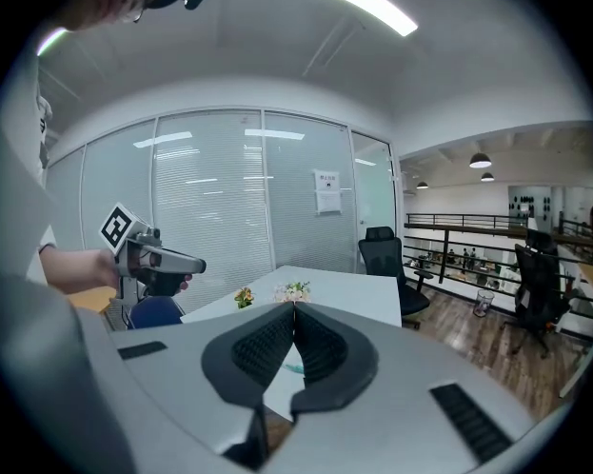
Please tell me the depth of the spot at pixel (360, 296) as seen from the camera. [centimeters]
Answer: ~78.6cm
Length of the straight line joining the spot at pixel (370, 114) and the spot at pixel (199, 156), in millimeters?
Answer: ~2463mm
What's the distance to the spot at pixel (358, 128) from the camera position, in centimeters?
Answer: ~163.3cm
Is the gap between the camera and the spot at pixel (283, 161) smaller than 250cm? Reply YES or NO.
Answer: YES
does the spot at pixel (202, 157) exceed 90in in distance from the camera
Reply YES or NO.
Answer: NO
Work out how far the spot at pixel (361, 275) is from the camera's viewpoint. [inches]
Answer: ~41.4in
